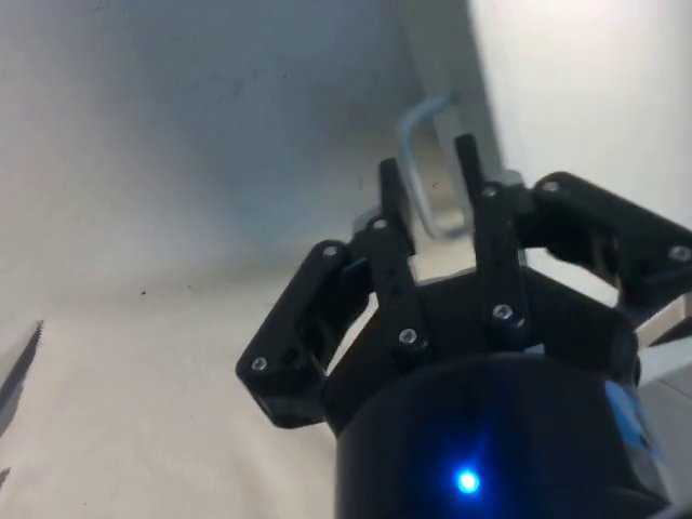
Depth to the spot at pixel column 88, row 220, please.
About 45.1 cm.
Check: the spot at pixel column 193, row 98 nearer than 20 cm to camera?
Nope.
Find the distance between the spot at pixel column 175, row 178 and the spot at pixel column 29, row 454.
About 23.0 cm.
